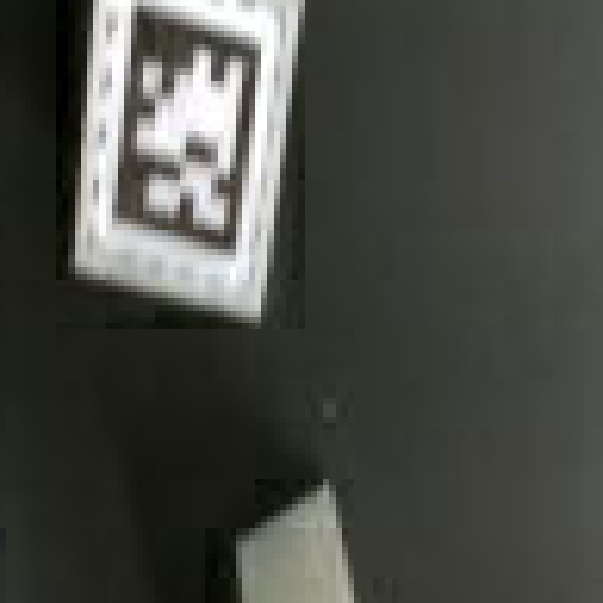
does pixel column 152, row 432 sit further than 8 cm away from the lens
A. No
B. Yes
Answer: B. Yes
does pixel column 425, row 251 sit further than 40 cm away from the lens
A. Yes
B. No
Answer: B. No
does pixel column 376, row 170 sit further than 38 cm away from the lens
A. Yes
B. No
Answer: B. No
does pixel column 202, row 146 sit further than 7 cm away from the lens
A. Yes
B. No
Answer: A. Yes
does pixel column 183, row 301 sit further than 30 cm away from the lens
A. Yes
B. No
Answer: B. No
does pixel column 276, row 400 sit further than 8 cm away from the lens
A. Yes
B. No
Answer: A. Yes
